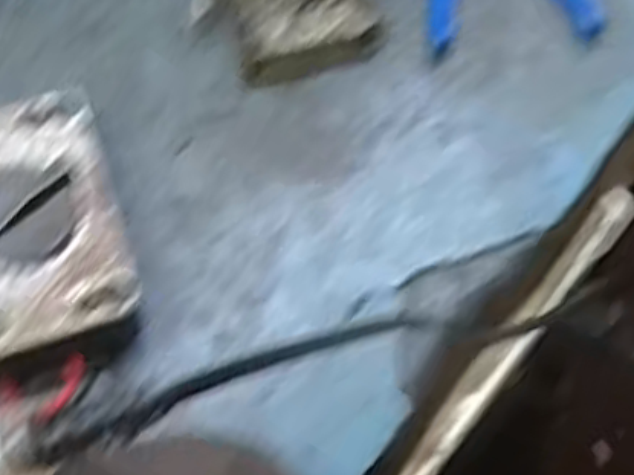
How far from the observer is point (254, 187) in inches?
17.23

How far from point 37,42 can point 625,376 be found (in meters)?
0.948

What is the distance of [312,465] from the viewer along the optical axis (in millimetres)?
384

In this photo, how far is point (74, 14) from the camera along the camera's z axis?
1.560ft

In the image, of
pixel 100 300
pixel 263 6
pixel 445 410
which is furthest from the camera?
pixel 263 6

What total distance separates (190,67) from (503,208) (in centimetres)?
16.3

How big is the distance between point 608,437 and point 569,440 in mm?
51

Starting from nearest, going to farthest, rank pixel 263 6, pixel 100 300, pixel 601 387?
pixel 100 300 < pixel 263 6 < pixel 601 387

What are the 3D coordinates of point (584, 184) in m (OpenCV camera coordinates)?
(0.119, -0.024, 0.439)

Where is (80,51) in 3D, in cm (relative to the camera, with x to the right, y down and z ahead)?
(-11.7, -9.2, 46.5)

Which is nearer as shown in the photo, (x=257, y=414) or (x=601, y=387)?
(x=257, y=414)

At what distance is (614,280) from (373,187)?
89.9 centimetres

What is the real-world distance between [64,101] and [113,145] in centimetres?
4.1

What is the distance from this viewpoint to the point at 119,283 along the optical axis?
1.218 ft

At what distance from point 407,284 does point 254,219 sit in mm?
74

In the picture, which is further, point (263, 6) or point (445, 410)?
point (263, 6)

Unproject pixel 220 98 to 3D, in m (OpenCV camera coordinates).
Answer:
(-0.046, -0.067, 0.457)

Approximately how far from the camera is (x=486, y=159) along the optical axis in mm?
445

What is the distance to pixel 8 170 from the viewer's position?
0.390 m

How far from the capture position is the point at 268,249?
0.423 metres

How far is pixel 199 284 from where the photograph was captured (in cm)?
41.5

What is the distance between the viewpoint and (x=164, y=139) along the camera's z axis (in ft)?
1.455

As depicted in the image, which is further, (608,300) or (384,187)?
(608,300)
